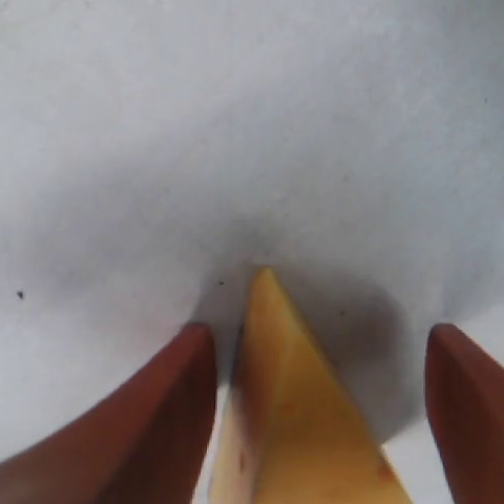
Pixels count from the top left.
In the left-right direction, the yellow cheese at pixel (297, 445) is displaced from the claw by 0.4 cm to the left.
